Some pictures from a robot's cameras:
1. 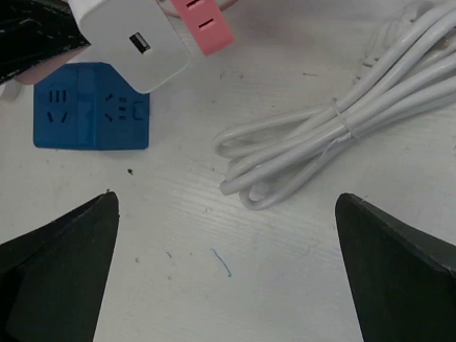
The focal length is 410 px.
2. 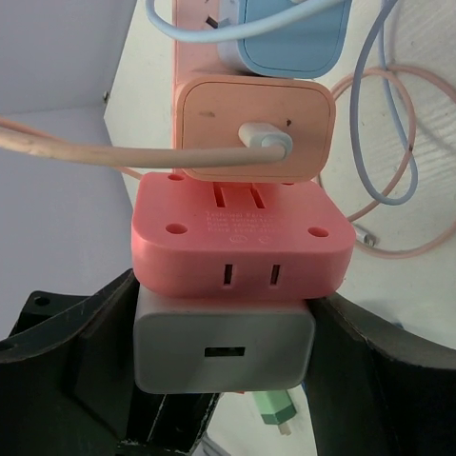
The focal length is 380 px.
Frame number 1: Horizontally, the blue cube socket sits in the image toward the left.
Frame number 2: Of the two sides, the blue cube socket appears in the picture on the right.
